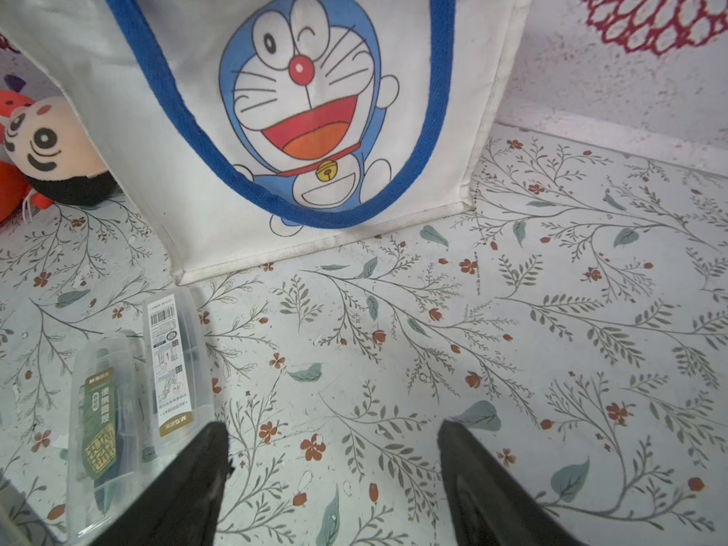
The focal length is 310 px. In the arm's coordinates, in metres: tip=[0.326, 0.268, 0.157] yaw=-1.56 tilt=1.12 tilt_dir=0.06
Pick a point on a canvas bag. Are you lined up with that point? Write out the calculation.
Canvas bag: pixel (288, 126)
Spot straight below the gripper: (357, 484)
Error right in the image: about -0.039 m
Error up in the image: about 0.202 m
Image right, in the arm's axes = (cos(yaw), sin(yaw)) = (cos(-1.56), sin(-1.56)) = (0.011, -1.000)
Image up, in the arm's axes = (-sin(yaw), cos(yaw)) = (1.000, 0.011)
Move = error right * image right + error up * image up = -0.039 * (0.011, -1.000) + 0.202 * (1.000, 0.011) = (0.202, 0.041) m
Target = tip + move = (0.326, 0.268) + (0.202, 0.041) = (0.528, 0.309) m
Length of the move = sqrt(0.202^2 + 0.041^2) = 0.206 m
Lined up (within 0.02 m)? 0.206 >= 0.02, so no
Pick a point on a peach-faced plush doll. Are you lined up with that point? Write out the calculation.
Peach-faced plush doll: pixel (48, 144)
Spot straight below the gripper: (357, 484)
Error right in the image: about -0.306 m
Error up in the image: about 0.268 m
Image right, in the arm's axes = (cos(yaw), sin(yaw)) = (cos(-1.56), sin(-1.56)) = (0.011, -1.000)
Image up, in the arm's axes = (-sin(yaw), cos(yaw)) = (1.000, 0.011)
Move = error right * image right + error up * image up = -0.306 * (0.011, -1.000) + 0.268 * (1.000, 0.011) = (0.265, 0.309) m
Target = tip + move = (0.326, 0.268) + (0.265, 0.309) = (0.591, 0.577) m
Length of the move = sqrt(0.265^2 + 0.309^2) = 0.407 m
Lined up (within 0.02 m)? 0.407 >= 0.02, so no
